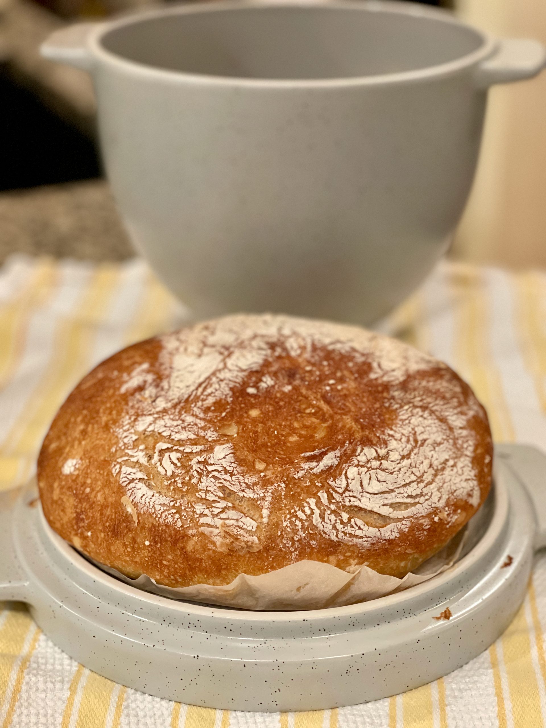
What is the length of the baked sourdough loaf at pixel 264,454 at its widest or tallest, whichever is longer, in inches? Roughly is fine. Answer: 8 inches
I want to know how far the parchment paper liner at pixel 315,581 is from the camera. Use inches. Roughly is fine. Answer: 20 inches
